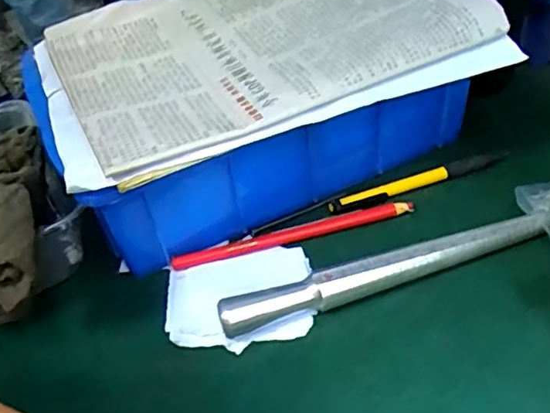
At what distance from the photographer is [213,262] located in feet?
1.244

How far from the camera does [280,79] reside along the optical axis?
354mm

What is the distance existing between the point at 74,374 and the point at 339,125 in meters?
0.218

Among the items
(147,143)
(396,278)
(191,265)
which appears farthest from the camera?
(191,265)

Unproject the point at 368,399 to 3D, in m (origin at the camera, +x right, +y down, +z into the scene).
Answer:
(0.050, 0.102, 0.305)

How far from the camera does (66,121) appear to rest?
36.0cm

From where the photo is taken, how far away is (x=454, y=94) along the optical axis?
15.86 inches

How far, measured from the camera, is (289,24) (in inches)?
15.57

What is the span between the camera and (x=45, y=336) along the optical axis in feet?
1.182

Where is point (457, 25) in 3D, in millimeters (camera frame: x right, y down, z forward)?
(116, -114, 365)

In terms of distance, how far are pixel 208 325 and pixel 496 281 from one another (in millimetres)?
175

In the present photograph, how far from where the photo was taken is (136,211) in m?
0.340

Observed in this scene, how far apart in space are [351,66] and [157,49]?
13.9 cm

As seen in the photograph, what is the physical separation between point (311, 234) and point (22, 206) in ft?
0.584

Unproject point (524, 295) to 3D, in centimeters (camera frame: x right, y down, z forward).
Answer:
(14.7, 5.3, 33.9)

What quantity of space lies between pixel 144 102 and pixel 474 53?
0.680 ft

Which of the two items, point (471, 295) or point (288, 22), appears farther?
point (288, 22)

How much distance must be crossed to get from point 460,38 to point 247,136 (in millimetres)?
153

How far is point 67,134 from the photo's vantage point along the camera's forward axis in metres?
0.349

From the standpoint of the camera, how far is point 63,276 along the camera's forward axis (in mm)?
390

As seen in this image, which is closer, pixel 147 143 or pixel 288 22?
pixel 147 143

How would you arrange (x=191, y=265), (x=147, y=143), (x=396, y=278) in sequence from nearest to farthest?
1. (x=147, y=143)
2. (x=396, y=278)
3. (x=191, y=265)

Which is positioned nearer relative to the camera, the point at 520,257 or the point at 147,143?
the point at 147,143
